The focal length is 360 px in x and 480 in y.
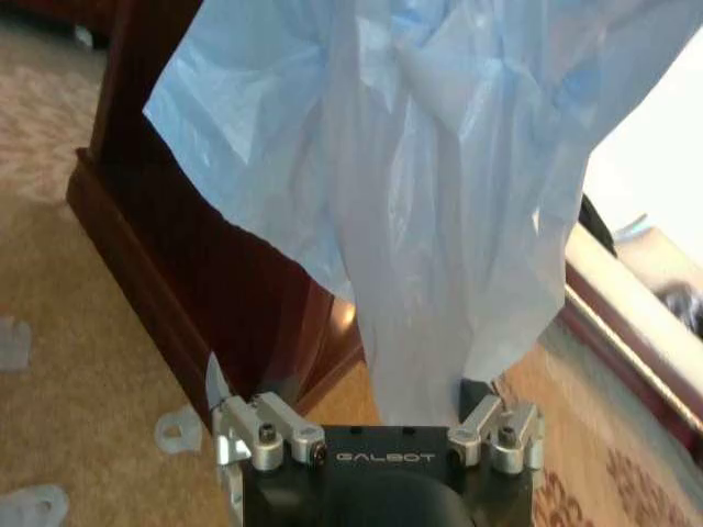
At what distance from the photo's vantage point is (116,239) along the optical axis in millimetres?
519

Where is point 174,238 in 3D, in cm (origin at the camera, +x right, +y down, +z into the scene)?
(-26.3, -3.3, 51.8)

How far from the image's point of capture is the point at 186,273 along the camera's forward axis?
49.9cm

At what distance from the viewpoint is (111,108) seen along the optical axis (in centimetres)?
51.8

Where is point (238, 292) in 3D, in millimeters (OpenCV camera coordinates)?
(-150, 23, 461)

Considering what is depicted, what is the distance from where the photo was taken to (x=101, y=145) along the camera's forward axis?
0.535 meters

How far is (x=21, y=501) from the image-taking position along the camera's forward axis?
332mm

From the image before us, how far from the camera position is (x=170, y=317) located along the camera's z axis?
1.588 feet

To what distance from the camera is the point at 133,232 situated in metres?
0.506

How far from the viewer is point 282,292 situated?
1.376 ft

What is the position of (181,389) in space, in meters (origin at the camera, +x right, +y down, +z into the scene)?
(-0.239, 0.124, 0.491)

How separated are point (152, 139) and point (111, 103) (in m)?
0.069

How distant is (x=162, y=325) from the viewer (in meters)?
0.494
